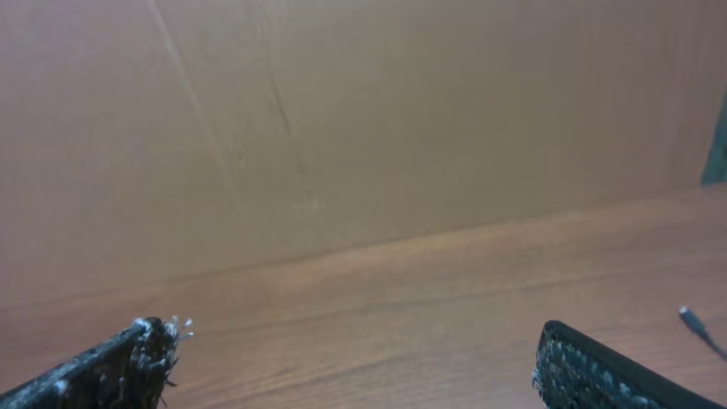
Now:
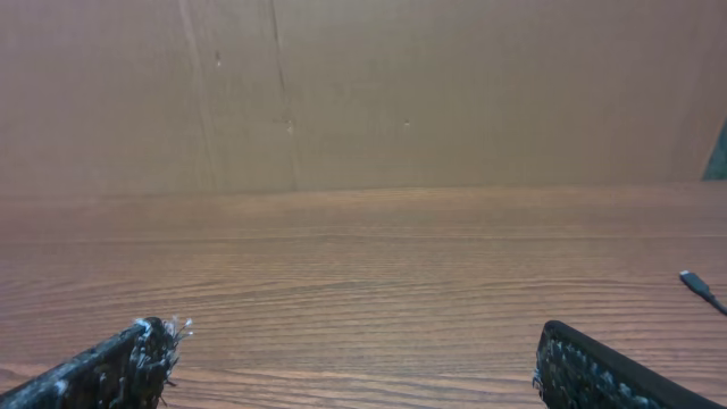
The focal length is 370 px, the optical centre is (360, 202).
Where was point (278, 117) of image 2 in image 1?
[303, 196]
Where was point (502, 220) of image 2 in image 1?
[519, 265]
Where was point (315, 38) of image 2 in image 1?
[323, 127]
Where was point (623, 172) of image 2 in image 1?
[625, 189]
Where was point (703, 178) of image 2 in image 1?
[703, 182]
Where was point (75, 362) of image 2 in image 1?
on the gripper
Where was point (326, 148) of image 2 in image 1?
[350, 214]
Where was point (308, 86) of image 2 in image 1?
[325, 167]
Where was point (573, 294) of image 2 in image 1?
hidden
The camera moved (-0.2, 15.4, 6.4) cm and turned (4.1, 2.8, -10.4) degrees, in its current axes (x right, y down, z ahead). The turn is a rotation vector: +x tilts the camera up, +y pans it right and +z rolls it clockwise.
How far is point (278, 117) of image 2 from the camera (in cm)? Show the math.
In image 1: (303, 196)
Lens distortion: small
Without the rotation = (303, 196) rotated by (-4.1, -2.8, 10.4) degrees = (284, 210)
Disparity in y = 210 - 117 = 93 px
Pixels from centre = 210 - 202 = 8 px
Depth = (focal length * move down - pixels from centre * move ahead) / disparity = (370 * 15.4 - 8 * 6.4) / 93 = (5698 - 51.2) / 93 = 5646.8 / 93 = 60.7 cm
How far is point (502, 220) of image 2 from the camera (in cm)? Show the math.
In image 1: (519, 265)
Lens distortion: small
Without the rotation = (519, 265) rotated by (-4.1, -2.8, 10.4) degrees = (484, 317)
Disparity in y = 317 - 220 = 97 px
Pixels from centre = 317 - 202 = 115 px
Depth = (focal length * move down - pixels from centre * move ahead) / disparity = (370 * 15.4 - 115 * 6.4) / 97 = (5698 - 736) / 97 = 4962 / 97 = 51.2 cm
